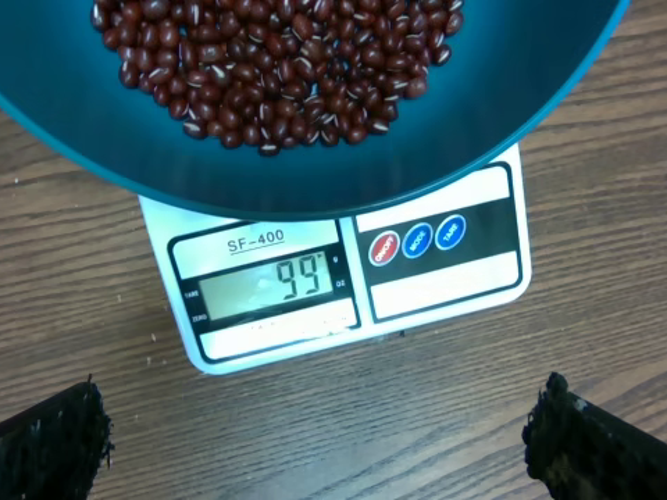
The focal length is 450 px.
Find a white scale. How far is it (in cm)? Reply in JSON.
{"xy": [288, 289], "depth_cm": 18.7}
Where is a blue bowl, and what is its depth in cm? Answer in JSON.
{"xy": [25, 46], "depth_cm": 11.1}
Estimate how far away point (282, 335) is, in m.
0.191
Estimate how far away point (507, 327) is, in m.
0.215
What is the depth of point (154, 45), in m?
0.142
